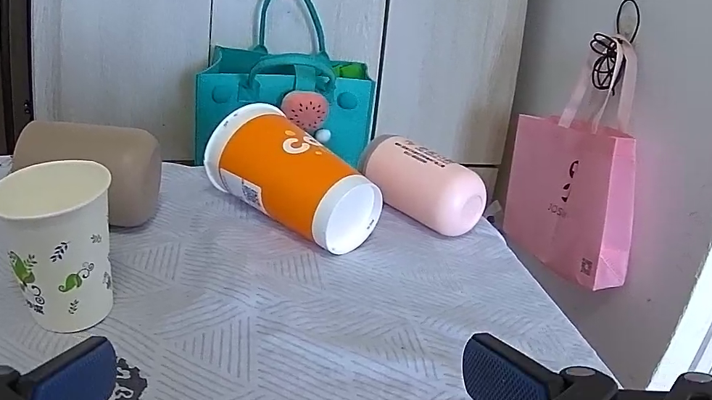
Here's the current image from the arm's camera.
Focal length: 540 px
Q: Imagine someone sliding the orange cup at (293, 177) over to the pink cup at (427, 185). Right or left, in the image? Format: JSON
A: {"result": "right"}
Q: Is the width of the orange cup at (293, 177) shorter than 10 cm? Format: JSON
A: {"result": true}
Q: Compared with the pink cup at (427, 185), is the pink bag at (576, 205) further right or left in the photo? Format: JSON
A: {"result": "right"}
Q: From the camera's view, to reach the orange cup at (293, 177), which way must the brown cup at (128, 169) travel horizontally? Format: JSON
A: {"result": "right"}
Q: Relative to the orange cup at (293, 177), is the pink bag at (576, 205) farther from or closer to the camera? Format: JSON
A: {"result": "farther"}
